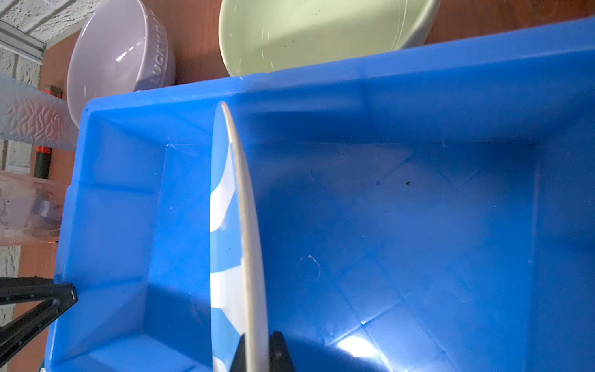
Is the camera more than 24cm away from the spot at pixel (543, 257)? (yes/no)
no
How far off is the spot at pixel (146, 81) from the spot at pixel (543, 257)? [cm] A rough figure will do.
about 34cm
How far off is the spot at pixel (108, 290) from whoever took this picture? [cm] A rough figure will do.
about 25cm
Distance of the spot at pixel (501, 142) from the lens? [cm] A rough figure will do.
about 19cm
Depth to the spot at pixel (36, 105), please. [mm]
about 316mm
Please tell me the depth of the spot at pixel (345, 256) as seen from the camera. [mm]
about 217mm
